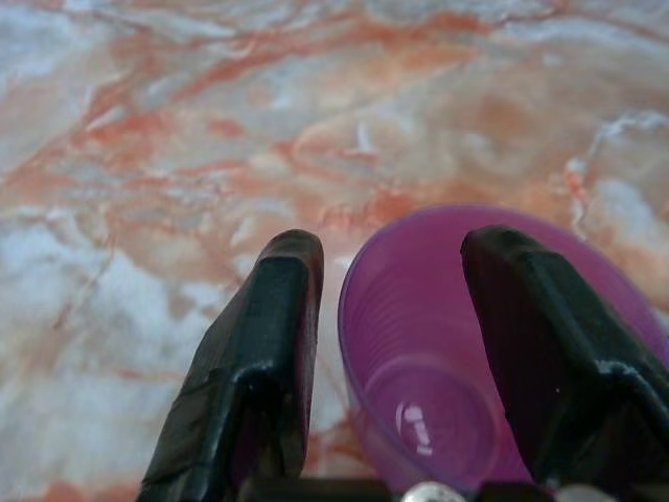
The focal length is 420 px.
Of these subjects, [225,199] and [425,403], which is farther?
[225,199]

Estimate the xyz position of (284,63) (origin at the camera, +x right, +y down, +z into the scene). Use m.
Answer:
(-0.040, -0.147, 0.334)

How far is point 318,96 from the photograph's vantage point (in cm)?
30.4

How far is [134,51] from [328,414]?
0.332 meters

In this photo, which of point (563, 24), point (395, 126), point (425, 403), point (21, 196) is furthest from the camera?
point (563, 24)

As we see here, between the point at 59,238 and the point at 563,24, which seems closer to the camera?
the point at 59,238

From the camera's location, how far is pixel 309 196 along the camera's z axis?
23.7cm

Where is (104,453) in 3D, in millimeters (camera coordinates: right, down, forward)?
(-82, 73, 149)

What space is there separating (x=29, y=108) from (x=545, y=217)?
0.339 metres

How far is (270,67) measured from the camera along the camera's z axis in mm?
330

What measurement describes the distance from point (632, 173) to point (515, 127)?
0.250 ft

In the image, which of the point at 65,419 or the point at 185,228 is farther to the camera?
the point at 185,228

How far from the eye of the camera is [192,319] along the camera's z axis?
0.185m

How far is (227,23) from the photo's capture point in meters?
0.379

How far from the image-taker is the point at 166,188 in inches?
9.37

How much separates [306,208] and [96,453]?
0.143 m

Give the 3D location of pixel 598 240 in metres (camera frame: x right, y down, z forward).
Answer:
(0.141, -0.005, 0.224)

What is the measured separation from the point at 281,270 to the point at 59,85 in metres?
0.328

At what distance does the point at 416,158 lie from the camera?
0.262m

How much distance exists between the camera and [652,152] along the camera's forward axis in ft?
0.902

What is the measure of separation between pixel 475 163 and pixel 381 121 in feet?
0.228

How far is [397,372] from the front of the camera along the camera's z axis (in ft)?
0.506

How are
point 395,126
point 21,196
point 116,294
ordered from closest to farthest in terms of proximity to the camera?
point 116,294 < point 21,196 < point 395,126
